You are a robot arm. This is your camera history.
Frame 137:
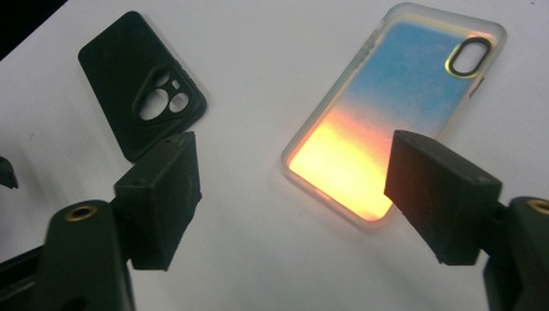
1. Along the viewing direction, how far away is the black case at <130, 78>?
9.7 in
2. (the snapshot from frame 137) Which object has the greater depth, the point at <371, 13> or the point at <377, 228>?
the point at <371, 13>
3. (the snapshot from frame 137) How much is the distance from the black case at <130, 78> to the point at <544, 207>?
10.8 in
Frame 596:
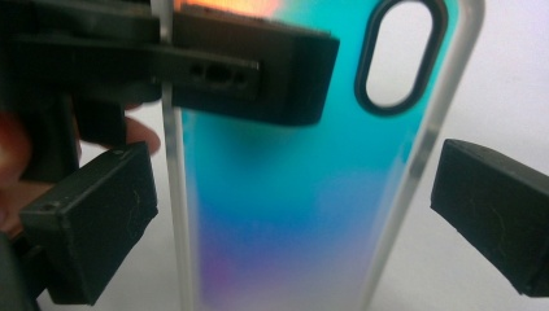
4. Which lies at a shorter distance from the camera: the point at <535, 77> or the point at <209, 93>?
the point at <209, 93>
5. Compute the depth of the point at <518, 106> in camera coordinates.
7.6 in
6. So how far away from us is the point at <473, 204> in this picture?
3.6 in
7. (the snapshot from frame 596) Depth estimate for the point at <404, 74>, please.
9.6 in
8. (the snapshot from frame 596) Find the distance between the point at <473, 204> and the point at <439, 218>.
3.4 in
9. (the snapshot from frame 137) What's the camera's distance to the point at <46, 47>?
12.9 in
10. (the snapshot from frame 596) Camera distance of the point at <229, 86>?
2.3 in
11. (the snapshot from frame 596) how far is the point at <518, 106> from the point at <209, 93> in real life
8.8 in
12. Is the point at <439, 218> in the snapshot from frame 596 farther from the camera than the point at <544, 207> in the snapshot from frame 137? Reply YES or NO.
YES
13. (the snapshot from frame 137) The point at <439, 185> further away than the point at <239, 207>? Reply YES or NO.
NO
